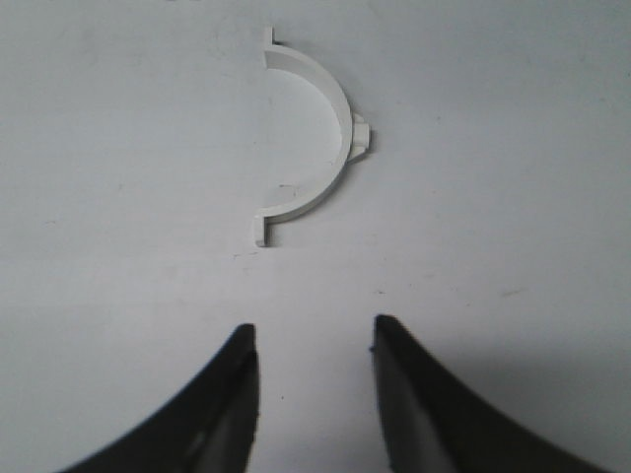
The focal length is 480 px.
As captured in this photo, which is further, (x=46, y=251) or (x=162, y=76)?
(x=162, y=76)

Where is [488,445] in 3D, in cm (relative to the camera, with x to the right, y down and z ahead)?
(2.4, 3.0, 6.5)

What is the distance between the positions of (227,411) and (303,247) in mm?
242

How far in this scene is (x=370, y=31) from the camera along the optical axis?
360 millimetres

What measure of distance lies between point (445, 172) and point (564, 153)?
83 mm

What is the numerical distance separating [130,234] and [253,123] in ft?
0.367

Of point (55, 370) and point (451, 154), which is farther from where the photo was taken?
point (451, 154)

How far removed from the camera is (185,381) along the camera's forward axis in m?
0.300

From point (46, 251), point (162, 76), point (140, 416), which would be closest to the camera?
point (140, 416)

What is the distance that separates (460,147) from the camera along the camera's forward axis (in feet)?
1.104

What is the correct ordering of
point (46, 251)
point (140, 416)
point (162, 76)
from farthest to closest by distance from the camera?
point (162, 76)
point (46, 251)
point (140, 416)

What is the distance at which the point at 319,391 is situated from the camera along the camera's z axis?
298 millimetres

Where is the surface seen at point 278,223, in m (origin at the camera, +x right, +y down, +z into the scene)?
(-0.023, -0.001, 0.324)

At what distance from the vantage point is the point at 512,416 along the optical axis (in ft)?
0.968

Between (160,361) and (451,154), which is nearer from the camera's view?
(160,361)

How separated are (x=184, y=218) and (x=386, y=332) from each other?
0.799ft

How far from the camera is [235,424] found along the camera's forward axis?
8.3 cm

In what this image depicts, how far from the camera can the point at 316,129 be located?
34.0 cm

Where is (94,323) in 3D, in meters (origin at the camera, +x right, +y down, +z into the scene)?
(-0.137, 0.062, 0.308)

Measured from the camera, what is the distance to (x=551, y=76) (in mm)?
349

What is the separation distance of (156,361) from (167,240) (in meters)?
0.076

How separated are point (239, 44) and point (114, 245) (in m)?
0.168

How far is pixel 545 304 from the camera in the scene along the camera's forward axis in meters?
0.311
